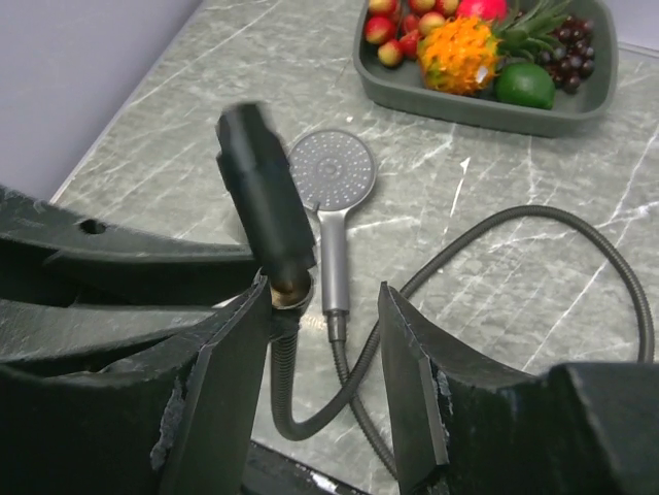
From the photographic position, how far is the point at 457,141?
0.57 metres

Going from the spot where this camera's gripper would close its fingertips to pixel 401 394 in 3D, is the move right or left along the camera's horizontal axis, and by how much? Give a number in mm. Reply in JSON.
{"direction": "right", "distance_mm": 21}

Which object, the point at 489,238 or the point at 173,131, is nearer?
the point at 489,238

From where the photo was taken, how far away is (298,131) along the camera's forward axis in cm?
58.4

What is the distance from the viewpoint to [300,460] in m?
0.42

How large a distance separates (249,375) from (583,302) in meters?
0.48

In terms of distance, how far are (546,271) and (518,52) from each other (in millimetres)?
295

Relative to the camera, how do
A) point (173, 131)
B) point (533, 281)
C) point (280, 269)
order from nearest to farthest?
point (280, 269), point (533, 281), point (173, 131)

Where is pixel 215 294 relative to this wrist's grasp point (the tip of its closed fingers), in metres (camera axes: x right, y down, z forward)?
(-0.045, 0.002, 0.017)

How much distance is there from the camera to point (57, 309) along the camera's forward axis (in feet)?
0.45

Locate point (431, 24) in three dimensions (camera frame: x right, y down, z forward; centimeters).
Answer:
(13.3, -31.1, 56.5)

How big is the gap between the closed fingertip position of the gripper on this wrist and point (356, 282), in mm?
347

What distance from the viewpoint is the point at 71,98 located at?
561 millimetres

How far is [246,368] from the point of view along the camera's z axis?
0.380 ft

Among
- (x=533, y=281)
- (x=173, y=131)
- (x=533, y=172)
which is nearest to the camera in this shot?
(x=533, y=281)

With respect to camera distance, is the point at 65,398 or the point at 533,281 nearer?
the point at 65,398

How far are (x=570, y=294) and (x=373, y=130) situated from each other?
335 millimetres

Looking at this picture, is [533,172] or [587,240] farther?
[533,172]

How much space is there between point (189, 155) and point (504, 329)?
0.47 metres

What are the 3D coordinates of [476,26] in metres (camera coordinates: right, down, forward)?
(0.179, -0.281, 0.516)

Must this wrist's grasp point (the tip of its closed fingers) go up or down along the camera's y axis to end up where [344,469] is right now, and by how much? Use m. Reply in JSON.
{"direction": "down", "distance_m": 0.212}

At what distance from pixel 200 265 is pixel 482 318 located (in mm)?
393

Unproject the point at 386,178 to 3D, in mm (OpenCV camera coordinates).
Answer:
(67, -90, 549)

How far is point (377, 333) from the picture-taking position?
457mm

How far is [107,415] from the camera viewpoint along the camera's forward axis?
4.9 cm

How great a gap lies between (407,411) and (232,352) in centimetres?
4.4

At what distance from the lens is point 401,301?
0.13 m
